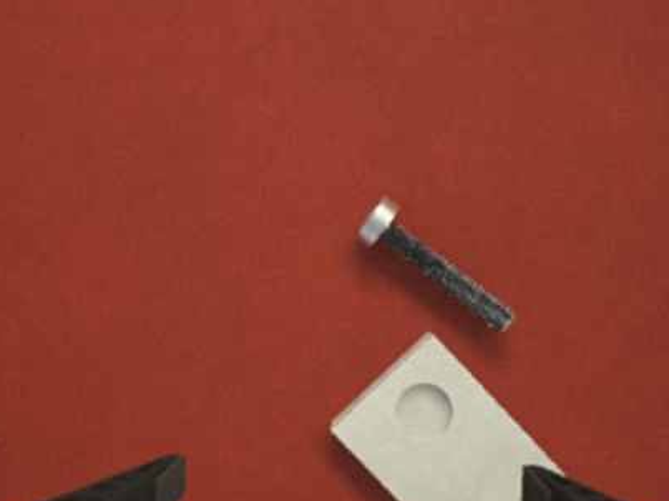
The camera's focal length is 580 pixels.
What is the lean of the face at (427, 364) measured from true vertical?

90°

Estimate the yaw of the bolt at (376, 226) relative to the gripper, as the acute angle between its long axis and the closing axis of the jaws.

36°

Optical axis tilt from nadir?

3°

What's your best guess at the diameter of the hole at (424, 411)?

26 millimeters

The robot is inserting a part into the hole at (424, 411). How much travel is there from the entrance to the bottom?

5 millimeters

